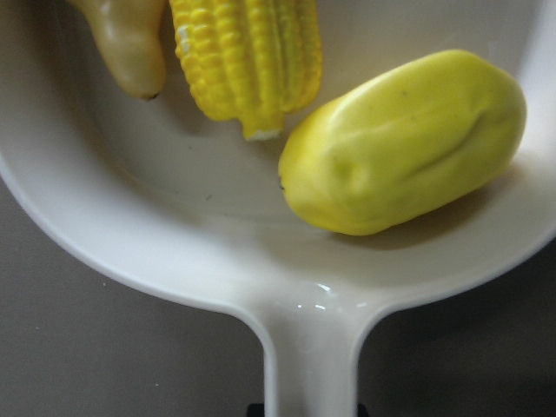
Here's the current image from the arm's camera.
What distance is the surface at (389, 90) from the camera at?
~13.3 centimetres
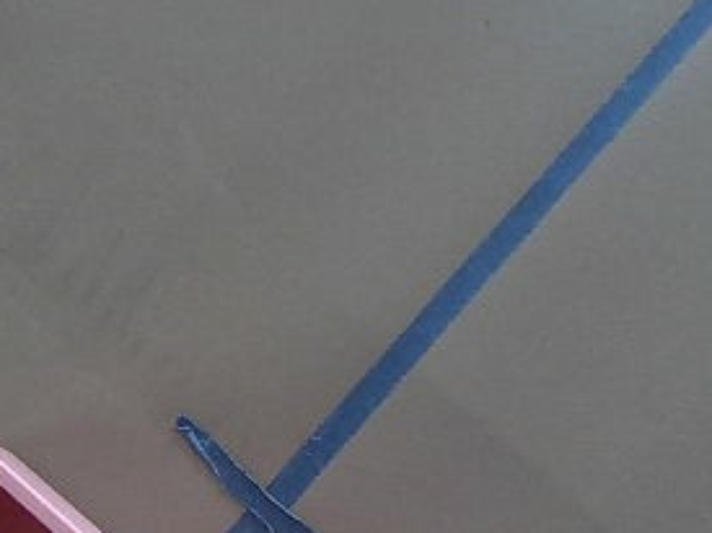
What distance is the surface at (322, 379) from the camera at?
~38.0 centimetres
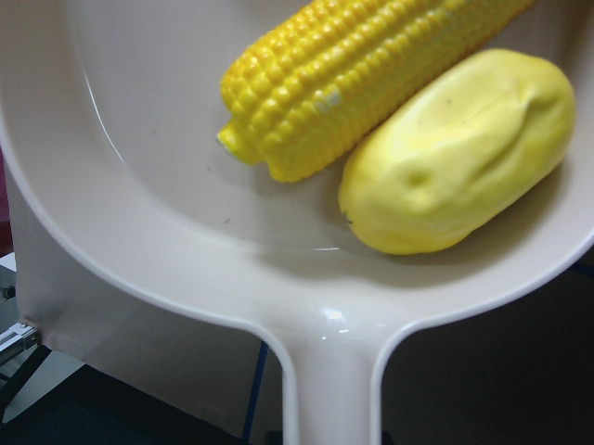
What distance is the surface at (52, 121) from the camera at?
~16.4 centimetres
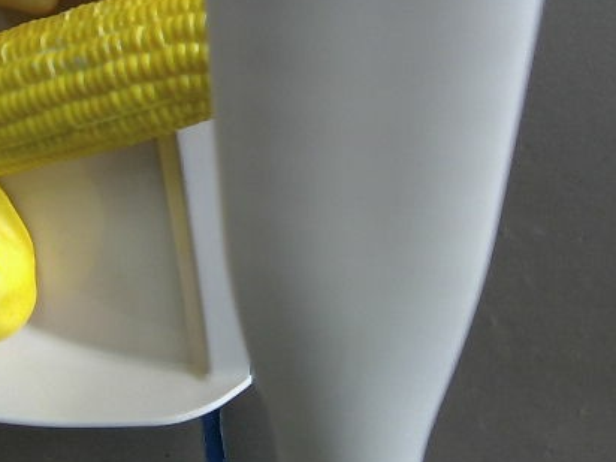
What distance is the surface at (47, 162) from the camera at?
~24.9 centimetres
